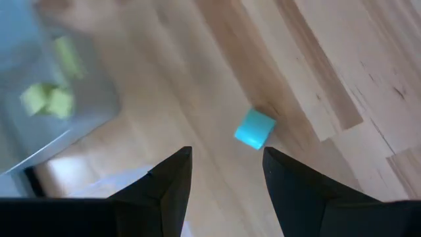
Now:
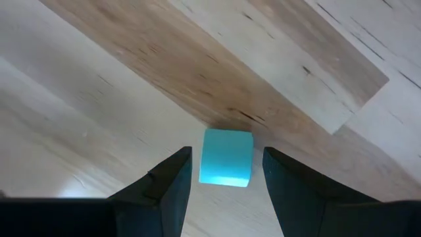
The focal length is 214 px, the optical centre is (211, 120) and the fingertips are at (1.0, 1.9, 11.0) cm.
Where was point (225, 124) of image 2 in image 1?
[262, 110]
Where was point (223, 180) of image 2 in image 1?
[247, 140]
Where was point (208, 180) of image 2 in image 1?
[239, 136]
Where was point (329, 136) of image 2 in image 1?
[319, 142]
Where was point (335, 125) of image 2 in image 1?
[324, 136]
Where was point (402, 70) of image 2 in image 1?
[372, 119]
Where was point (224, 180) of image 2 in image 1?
[248, 140]
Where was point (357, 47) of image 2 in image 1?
[350, 96]
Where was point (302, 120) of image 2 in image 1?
[307, 126]
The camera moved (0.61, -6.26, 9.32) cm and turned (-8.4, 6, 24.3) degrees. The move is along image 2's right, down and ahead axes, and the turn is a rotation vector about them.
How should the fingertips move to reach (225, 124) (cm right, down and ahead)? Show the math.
Match in image 1: (262, 110)
Lens distortion: small
Corrected for the turn = (262, 110) rotated by (8.4, -6, -24.3) degrees = (225, 64)
Shift in y = 64 - 124 = -60 px
Pixels from centre = 64 - 120 = -56 px
Depth = (focal length × move down - pixels from centre × move ahead) / shift = (214 × (-6.26) - (-56) × 9.32) / (-60) = (-1339.64 - (-521.92)) / (-60) = -817.72 / (-60) = 13.6 cm
Right of the camera = (x - centre x) × depth / focal length = (225 - 211) × 13.6 / 214 = 0.9 cm
Down from the camera = (y - centre y) × depth / focal length = (124 - 120) × 13.6 / 214 = 0.3 cm
From the fingertips = (right, down, depth) - fingertips = (0.9, 0.3, 13.6) - (1.0, 1.9, 11.0) = (-0.1, -1.6, 2.6) cm
Would the fingertips close on that exact spot? no
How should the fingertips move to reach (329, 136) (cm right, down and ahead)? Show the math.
Match in image 1: (319, 142)
Lens distortion: small
Corrected for the turn = (319, 142) rotated by (8.4, -6, -24.3) degrees = (287, 71)
Shift in y = 71 - 136 = -65 px
Pixels from centre = 71 - 120 = -49 px
Depth = (focal length × move down - pixels from centre × move ahead) / shift = (214 × (-6.26) - (-49) × 9.32) / (-65) = (-1339.64 - (-456.68)) / (-65) = -882.96 / (-65) = 13.6 cm
Right of the camera = (x - centre x) × depth / focal length = (329 - 211) × 13.6 / 214 = 7.5 cm
Down from the camera = (y - centre y) × depth / focal length = (136 - 120) × 13.6 / 214 = 1.0 cm
From the fingertips = (right, down, depth) - fingertips = (7.5, 1.0, 13.6) - (1.0, 1.9, 11.0) = (6.5, -0.9, 2.6) cm
Would the fingertips close on that exact spot? no
